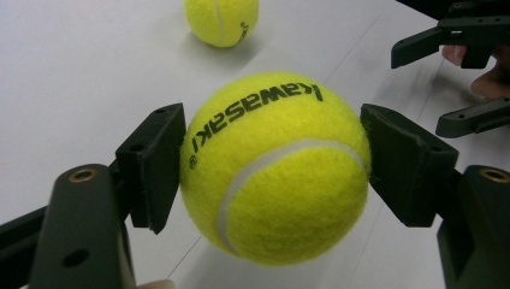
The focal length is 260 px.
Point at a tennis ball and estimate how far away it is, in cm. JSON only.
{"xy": [274, 149], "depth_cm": 5.9}
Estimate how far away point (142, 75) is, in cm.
22.0
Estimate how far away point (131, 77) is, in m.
0.217
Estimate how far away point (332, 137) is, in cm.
6.3
